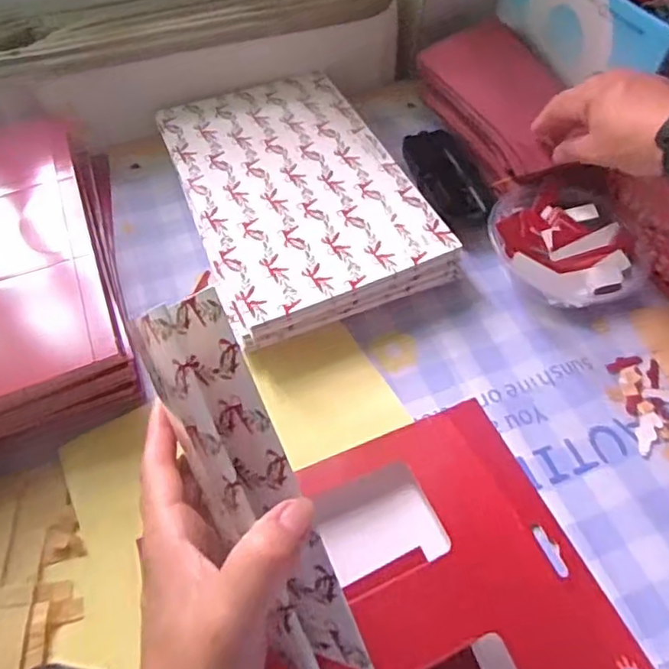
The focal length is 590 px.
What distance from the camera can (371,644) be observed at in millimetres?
350

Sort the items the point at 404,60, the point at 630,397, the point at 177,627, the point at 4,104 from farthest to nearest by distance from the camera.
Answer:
the point at 404,60, the point at 4,104, the point at 630,397, the point at 177,627

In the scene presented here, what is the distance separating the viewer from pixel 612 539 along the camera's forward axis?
398 millimetres

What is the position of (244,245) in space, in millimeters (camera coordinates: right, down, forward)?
(-72, -73, 449)

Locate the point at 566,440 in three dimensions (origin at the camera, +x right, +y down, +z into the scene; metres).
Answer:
(0.152, 0.063, 0.425)

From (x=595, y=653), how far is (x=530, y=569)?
0.046 metres

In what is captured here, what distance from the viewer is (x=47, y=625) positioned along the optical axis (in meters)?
0.357

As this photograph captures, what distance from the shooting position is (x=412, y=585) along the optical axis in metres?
0.362

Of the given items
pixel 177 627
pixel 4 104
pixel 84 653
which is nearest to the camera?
pixel 177 627

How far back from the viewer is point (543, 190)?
48.2 centimetres

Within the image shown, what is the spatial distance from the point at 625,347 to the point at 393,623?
0.850 ft

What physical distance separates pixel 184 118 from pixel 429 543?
1.321 ft

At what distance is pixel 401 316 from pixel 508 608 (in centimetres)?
19.7

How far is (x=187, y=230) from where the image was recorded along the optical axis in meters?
0.504

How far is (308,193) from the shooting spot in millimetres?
478

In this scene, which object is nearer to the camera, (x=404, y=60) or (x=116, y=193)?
(x=116, y=193)

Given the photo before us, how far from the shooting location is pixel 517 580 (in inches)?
14.52

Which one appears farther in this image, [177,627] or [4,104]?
[4,104]

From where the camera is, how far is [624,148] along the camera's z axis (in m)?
0.378

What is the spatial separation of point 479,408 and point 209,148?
30.9 cm

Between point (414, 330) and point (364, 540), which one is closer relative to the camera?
point (364, 540)

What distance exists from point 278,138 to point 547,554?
1.219ft

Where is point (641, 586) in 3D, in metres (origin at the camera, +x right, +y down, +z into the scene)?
(0.173, 0.135, 0.386)
